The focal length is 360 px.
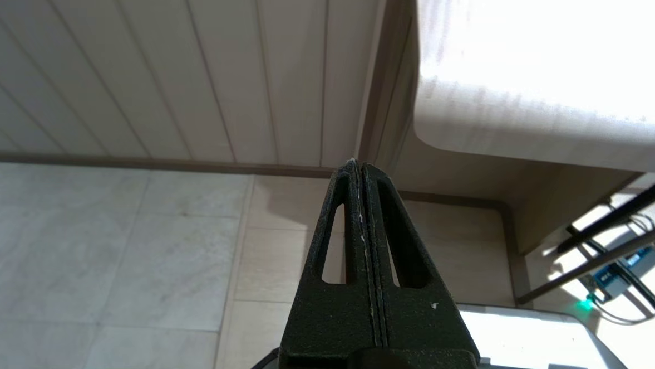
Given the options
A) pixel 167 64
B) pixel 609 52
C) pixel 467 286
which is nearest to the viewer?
pixel 609 52

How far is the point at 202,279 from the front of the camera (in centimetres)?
96.8

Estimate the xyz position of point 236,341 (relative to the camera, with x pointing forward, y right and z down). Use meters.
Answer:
(0.896, -0.226, 0.391)

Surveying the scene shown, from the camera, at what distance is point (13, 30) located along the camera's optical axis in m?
0.709

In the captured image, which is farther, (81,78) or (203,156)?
(203,156)

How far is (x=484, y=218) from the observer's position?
3.542 feet

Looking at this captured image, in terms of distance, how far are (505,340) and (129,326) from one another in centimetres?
86.2

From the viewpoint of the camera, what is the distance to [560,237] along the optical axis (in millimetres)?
1037

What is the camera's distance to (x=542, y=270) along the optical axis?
1.003 metres

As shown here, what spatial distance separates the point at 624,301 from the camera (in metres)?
0.968

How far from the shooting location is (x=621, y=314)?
0.954 meters

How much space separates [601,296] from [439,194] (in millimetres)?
498

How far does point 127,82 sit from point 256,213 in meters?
0.467

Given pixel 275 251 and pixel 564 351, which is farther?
pixel 275 251

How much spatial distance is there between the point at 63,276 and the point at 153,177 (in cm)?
35.3

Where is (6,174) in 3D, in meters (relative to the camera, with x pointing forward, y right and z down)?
(1.112, -0.989, -0.032)

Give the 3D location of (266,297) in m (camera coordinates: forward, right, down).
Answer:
(0.948, -0.158, 0.297)

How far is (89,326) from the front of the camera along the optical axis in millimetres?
908

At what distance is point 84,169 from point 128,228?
0.885ft

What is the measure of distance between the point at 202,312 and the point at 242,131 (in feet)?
1.576

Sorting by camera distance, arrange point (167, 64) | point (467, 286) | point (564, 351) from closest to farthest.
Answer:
1. point (564, 351)
2. point (167, 64)
3. point (467, 286)

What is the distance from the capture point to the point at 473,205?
1096mm

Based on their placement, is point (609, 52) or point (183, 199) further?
point (183, 199)
